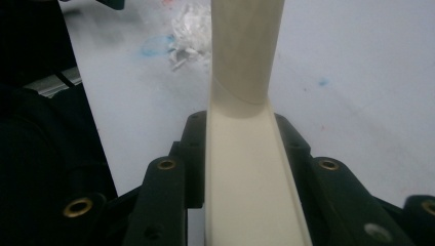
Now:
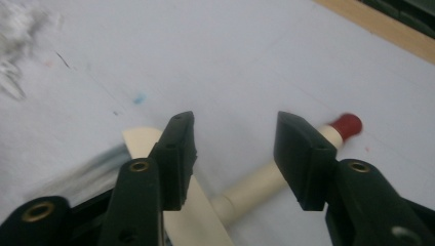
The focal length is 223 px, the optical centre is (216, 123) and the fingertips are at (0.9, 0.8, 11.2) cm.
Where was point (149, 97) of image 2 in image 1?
[332, 82]
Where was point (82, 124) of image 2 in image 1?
[280, 93]
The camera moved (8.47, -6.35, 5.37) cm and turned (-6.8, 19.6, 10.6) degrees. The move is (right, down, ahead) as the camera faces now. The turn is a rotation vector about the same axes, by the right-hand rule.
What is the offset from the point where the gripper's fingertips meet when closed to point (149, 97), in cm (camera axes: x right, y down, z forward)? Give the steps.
Same point in image 1: (332, 82)
Lens distortion: small
Corrected for the turn = (332, 82) rotated by (6.8, -19.6, -10.6) degrees = (238, 47)
Shift in x = 238 - 149 = 89 px
Pixels from centre = 238 - 216 = 22 px
Depth = (focal length * move right - pixels from centre * move ahead) / shift = (223 * 8.47 - 22 * 5.37) / 89 = (1888.81 - 118.14) / 89 = 1770.67 / 89 = 19.9 cm
Right of the camera = (x - centre x) * depth / focal length = (149 - 216) * 19.9 / 223 = -6.0 cm
Down from the camera = (y - centre y) * depth / focal length = (97 - 123) * 19.9 / 223 = -2.3 cm
From the fingertips = (right, down, depth) - fingertips = (-6.0, -2.3, 19.9) - (0.9, 0.8, 11.2) = (-6.9, -3.1, 8.7) cm
Would closing now pinch that exact spot? no
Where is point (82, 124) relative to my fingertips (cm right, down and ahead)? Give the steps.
Same point in image 1: (280, 93)
Lens distortion: small
Corrected for the turn = (280, 93) rotated by (6.8, -19.6, -10.6) degrees = (194, 63)
Shift in x = 194 - 82 = 112 px
Pixels from centre = 194 - 216 = -22 px
Depth = (focal length * move right - pixels from centre * move ahead) / shift = (223 * 8.47 - (-22) * 5.37) / 112 = (1888.81 - (-118.14)) / 112 = 2006.95 / 112 = 17.9 cm
Right of the camera = (x - centre x) * depth / focal length = (82 - 216) * 17.9 / 223 = -10.8 cm
Down from the camera = (y - centre y) * depth / focal length = (124 - 123) * 17.9 / 223 = 0.1 cm
From the fingertips = (right, down, depth) - fingertips = (-10.8, 0.1, 17.9) - (0.9, 0.8, 11.2) = (-11.7, -0.7, 6.7) cm
Would closing now pinch that exact spot? no
